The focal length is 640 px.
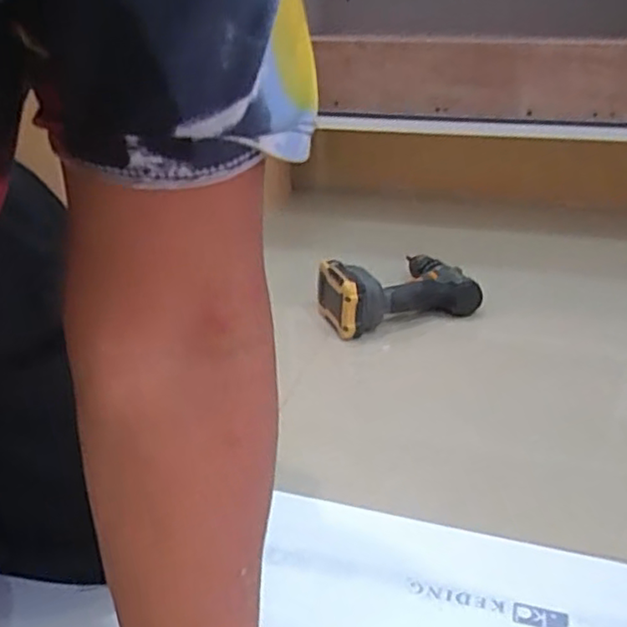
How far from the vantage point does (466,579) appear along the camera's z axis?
48.3 cm

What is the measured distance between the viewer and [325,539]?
51.2 cm

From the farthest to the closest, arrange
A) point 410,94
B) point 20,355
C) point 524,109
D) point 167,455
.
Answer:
point 410,94, point 524,109, point 20,355, point 167,455

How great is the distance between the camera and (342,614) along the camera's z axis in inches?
18.68

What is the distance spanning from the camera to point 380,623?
1.532ft

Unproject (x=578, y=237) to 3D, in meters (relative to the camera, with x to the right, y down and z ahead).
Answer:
(0.534, -0.154, 1.276)

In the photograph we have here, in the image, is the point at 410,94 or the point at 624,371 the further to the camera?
the point at 410,94

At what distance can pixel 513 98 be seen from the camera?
1.081 m

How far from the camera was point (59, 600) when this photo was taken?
1.623ft

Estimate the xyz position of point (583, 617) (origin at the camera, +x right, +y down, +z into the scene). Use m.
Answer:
(0.196, 0.221, 0.450)

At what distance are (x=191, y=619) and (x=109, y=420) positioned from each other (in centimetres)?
9.0

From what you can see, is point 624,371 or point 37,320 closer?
point 37,320

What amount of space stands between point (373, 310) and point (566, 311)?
1.882 ft

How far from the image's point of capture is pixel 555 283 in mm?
1256

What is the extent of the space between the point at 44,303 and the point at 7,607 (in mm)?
230

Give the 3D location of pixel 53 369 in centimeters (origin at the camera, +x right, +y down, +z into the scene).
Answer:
(-18.6, 4.0, 47.1)

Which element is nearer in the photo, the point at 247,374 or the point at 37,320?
the point at 247,374

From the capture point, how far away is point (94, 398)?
0.836ft

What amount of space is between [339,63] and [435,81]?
0.218 metres

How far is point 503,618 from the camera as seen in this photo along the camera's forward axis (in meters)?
0.455

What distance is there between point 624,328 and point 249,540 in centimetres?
102.9

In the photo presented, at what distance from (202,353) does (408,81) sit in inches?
43.31

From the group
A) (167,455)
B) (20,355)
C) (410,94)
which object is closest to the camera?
(167,455)
